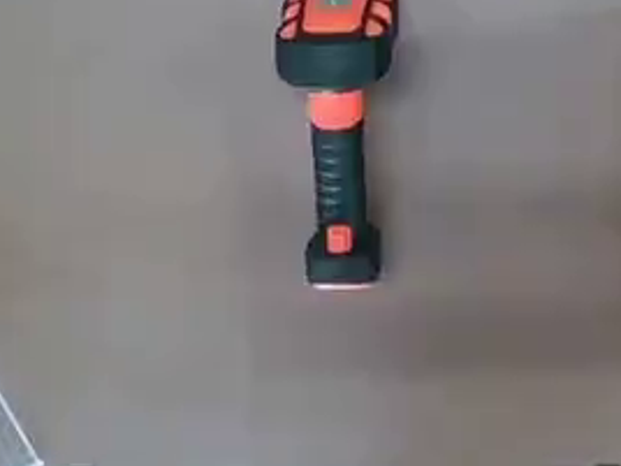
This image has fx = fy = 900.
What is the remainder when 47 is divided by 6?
The remainder when 47 is divided by 6 is 5.
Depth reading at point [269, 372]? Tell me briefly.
Point [269, 372] sits about 0.664m away.
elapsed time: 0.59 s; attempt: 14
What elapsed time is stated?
The stated elapsed time is 0.59 s.
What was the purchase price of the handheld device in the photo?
The photo does not show what the device cost, so its price cannot be determined.
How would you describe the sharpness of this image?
Soft and slightly blurry
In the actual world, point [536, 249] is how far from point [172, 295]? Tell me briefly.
Roughly 0.261m in a straight line.
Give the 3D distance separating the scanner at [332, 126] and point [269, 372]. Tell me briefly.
About 0.204m apart.
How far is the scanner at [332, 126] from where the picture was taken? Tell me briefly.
Close to 0.554m.
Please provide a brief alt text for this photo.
Handheld device on a plain surface
